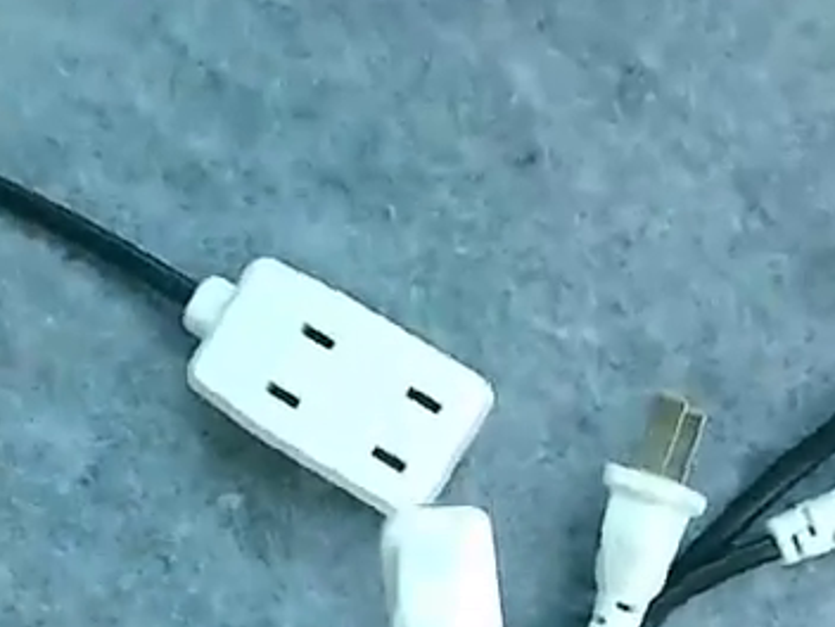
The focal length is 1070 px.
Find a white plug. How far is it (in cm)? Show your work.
Location: (316, 374)
Endpoints: (190, 299), (459, 460)
Size in pixels = √((459 - 190)² + (460 - 299)²) = 313 px
Real size ≈ 5.7 cm
Depth = focal length × real size / size in pixels = 1070 × 5.7 / 313 = 19.5 cm
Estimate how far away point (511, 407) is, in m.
0.203
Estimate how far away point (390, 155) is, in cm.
20.4
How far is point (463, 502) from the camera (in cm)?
20.3
